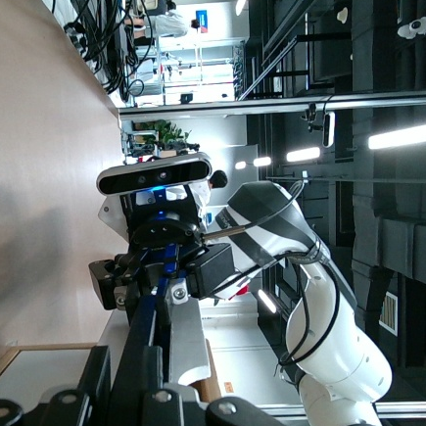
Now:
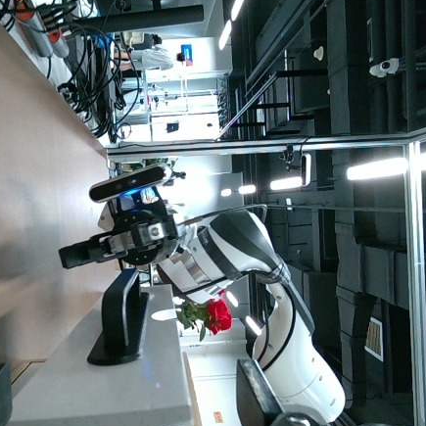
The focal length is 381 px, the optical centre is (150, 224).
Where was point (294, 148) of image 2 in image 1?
[317, 106]
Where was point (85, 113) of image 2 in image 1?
[95, 63]
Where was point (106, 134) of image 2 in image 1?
[117, 90]
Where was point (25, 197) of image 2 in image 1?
[28, 135]
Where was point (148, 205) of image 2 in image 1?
moved
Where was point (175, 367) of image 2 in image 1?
moved
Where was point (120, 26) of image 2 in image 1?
out of view
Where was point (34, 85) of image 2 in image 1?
[37, 16]
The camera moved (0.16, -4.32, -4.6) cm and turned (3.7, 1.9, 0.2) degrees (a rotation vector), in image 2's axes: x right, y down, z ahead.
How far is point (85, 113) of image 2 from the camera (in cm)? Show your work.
In image 1: (95, 63)
Lens distortion: small
Without the rotation = (95, 63) rotated by (-3.7, -1.9, -0.2) degrees = (83, 91)
Parallax in y = 91 - 113 = -22 px
Pixels from centre = 91 - 224 = -133 px
Depth = (focal length · move down - pixels from centre · move ahead) / parallax = (381 · (-4.32) - (-133) · (-4.6)) / (-22) = (-1645.92 - 611.8) / (-22) = -2257.72 / (-22) = 102.6 cm
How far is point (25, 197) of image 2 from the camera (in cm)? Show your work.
In image 1: (28, 135)
Lens distortion: small
Without the rotation = (28, 135) rotated by (-3.7, -1.9, -0.2) degrees = (15, 160)
Parallax in y = 160 - 197 = -37 px
Pixels from centre = 160 - 224 = -64 px
Depth = (focal length · move down - pixels from centre · move ahead) / parallax = (381 · (-4.32) - (-64) · (-4.6)) / (-37) = (-1645.92 - 294.4) / (-37) = -1940.32 / (-37) = 52.4 cm
